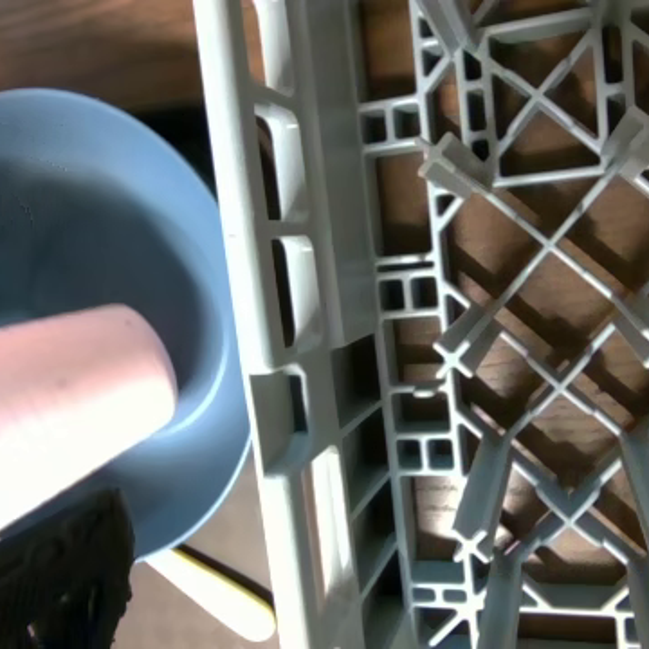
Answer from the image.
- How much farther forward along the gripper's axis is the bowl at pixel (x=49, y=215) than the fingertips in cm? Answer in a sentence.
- Looking down the gripper's axis, the fingertips are behind the bowl at pixel (x=49, y=215) by 20.1 centimeters.
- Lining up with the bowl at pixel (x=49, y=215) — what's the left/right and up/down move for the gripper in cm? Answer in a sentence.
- Centering the claw on the bowl at pixel (x=49, y=215) means moving it 17.3 centimeters to the left and 0.2 centimeters up.
